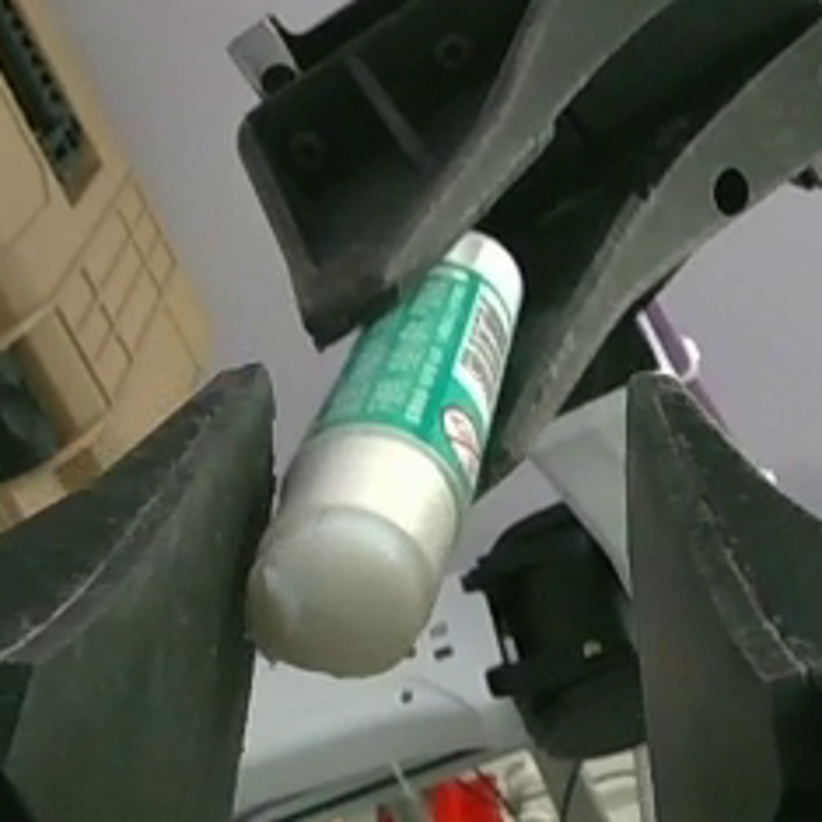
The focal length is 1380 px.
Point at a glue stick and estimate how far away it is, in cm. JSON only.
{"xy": [379, 480], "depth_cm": 13.2}
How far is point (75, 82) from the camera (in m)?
0.72
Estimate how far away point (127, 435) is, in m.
0.61
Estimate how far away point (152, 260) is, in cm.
72.6
